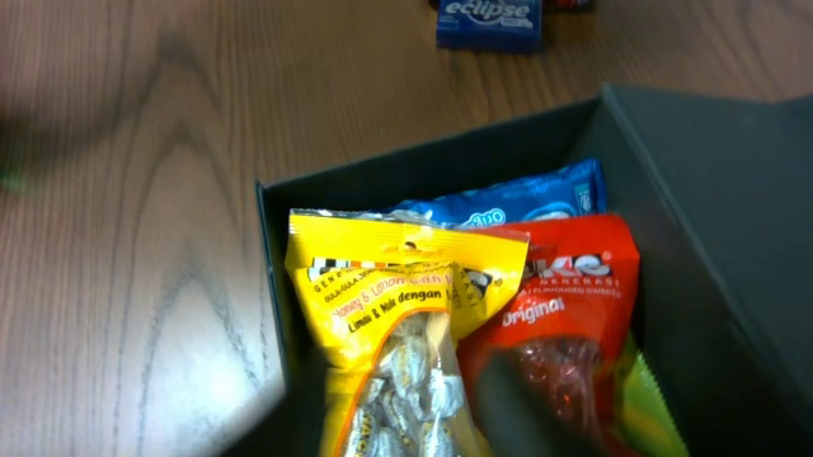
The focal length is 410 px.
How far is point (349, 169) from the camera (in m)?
0.203
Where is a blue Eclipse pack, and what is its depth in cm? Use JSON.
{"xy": [480, 24], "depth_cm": 30.2}
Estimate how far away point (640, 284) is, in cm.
20.8
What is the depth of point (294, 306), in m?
0.188
